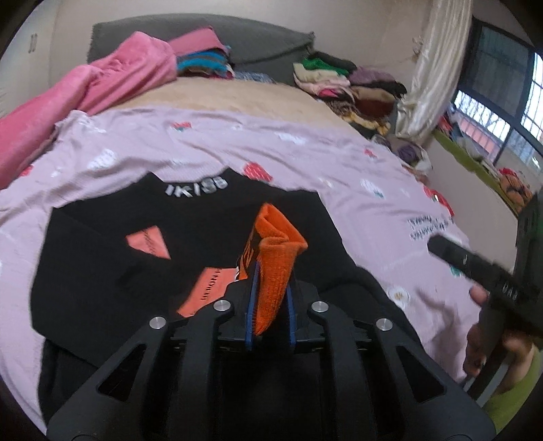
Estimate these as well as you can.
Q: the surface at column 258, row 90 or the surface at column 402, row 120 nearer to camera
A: The surface at column 258, row 90
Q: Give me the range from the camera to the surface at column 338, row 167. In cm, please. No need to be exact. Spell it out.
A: Forty-eight centimetres
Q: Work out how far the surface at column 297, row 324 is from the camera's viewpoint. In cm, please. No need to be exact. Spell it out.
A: Seven centimetres
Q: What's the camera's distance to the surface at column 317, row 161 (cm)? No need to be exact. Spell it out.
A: Forty-seven centimetres
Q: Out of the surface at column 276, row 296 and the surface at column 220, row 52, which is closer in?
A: The surface at column 276, row 296
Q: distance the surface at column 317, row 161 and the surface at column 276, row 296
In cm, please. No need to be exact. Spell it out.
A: Forty-three centimetres
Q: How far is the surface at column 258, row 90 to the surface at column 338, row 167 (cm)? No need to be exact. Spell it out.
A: Ninety-five centimetres
